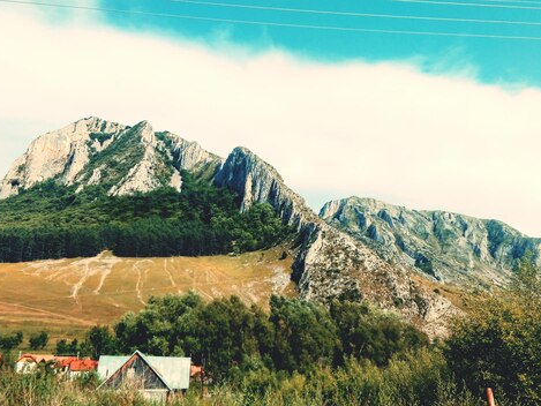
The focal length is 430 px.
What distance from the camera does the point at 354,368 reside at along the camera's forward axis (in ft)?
102

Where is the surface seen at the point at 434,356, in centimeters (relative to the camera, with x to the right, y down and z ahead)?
(1072, 1008, 2737)

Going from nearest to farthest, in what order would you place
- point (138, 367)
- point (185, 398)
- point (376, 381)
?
point (185, 398), point (376, 381), point (138, 367)

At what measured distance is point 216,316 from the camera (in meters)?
77.4

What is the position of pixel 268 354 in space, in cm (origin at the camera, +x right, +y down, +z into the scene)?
(-30, 2531, 7115)

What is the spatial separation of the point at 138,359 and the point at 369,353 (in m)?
39.6

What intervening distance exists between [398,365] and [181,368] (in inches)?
1431

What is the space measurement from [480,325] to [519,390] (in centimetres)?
432

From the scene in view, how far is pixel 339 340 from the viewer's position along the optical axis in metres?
76.9

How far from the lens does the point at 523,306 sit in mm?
23723

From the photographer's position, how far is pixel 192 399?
14901 millimetres

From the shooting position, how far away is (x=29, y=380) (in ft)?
45.0

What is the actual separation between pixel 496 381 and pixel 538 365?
6.78ft

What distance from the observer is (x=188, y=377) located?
5571 centimetres

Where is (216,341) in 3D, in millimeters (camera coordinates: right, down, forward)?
(-9303, 24179, 74613)

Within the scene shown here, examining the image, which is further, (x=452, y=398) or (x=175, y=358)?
(x=175, y=358)

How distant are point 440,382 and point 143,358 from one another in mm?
40324

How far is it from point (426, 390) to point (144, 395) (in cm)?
1418

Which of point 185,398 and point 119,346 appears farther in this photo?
point 119,346

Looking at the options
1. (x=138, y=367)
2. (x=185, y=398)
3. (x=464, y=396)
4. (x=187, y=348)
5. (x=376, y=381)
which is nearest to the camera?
(x=185, y=398)

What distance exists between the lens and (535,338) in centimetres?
2025

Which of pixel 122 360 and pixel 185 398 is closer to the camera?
pixel 185 398

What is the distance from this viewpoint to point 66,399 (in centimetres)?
1284
